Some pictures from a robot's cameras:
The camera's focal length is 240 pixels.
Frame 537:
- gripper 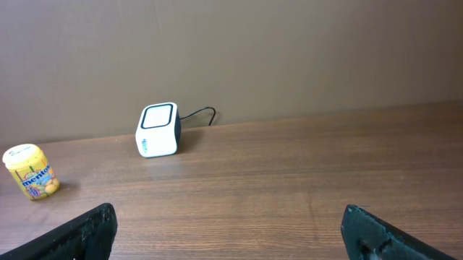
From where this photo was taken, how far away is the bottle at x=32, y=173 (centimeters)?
About 42.7 cm
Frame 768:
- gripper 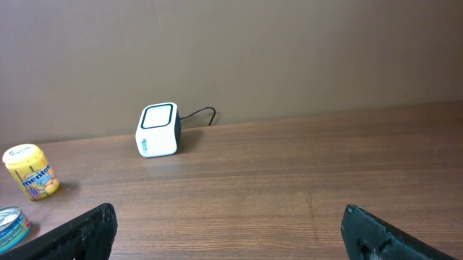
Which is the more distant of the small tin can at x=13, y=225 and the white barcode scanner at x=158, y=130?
The white barcode scanner
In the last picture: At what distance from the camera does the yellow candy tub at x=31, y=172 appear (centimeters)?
About 42.6 cm
